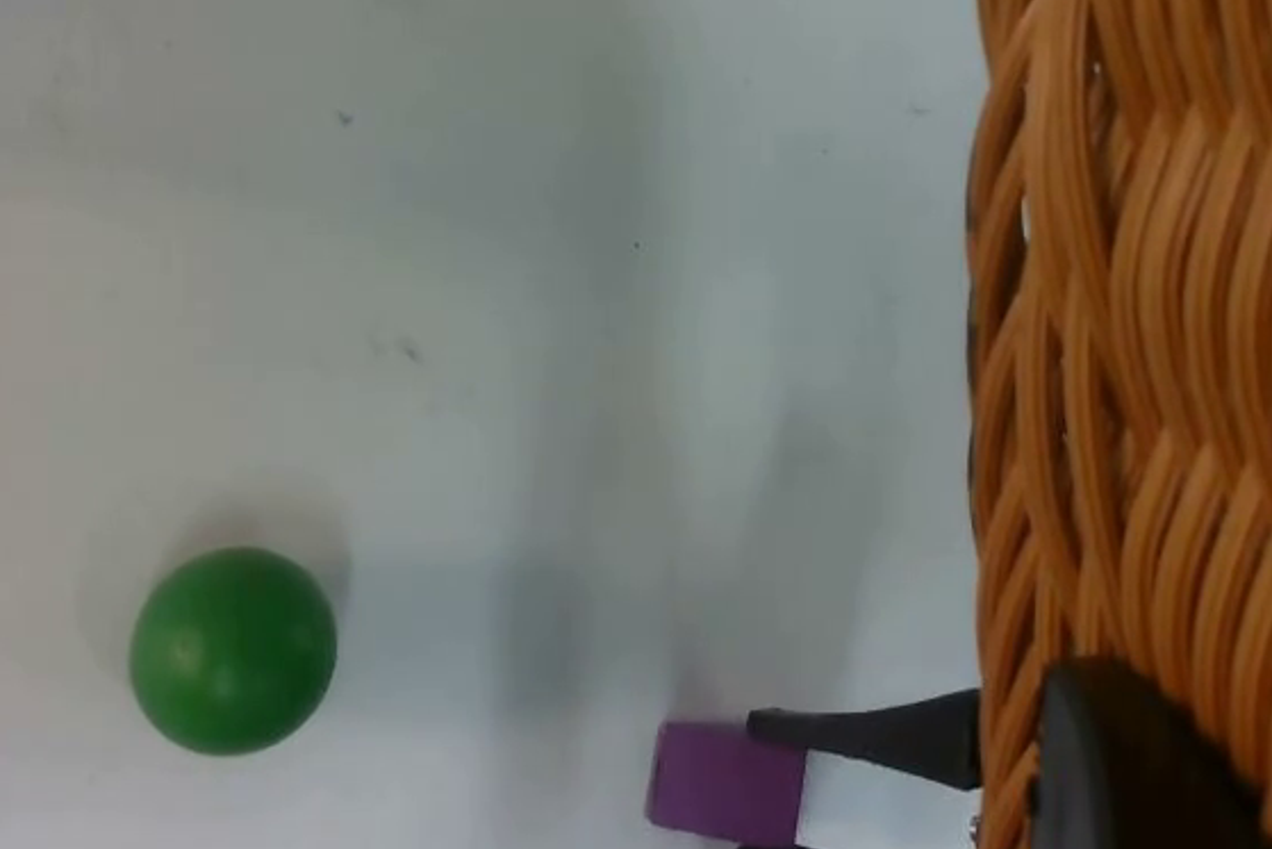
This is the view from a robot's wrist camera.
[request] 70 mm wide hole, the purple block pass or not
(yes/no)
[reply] Yes.
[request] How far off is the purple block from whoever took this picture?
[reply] 392 mm.
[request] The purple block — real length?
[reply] 42 mm.
